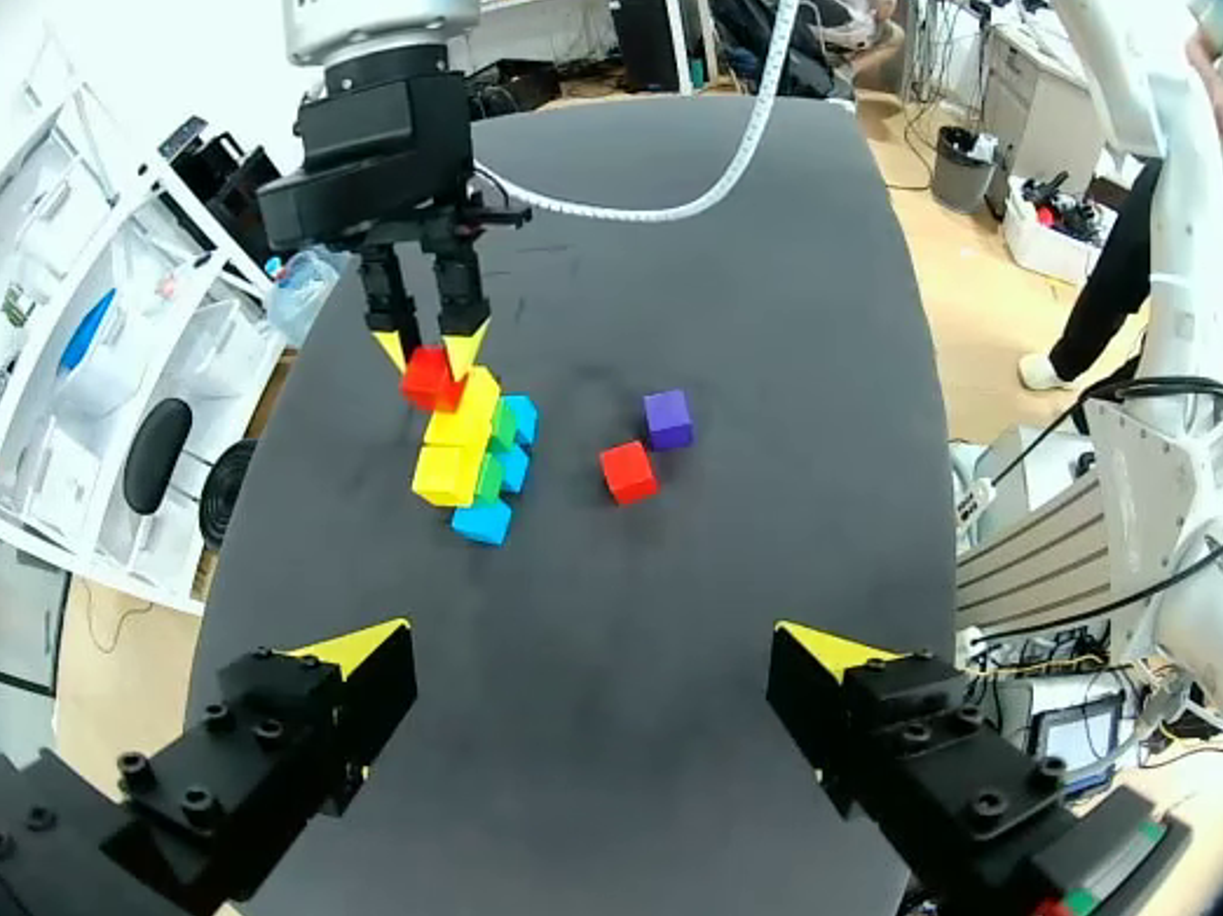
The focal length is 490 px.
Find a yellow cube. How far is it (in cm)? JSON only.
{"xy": [465, 427], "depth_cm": 30.9}
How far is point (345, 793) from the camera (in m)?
0.06
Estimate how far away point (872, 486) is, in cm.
31.8
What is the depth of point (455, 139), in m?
0.20
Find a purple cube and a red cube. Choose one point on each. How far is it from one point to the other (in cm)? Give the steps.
Purple cube: at (668, 420), depth ≈ 34.4 cm
Red cube: at (626, 462), depth ≈ 33.8 cm
Difference in the image plane ≈ 4.2 cm
Depth difference = 34.4 - 33.8 = 0.6 cm
Total distance = √(difference in the image plane² + depth difference²) = √(4.2² + 0.6²) = 4.2 cm
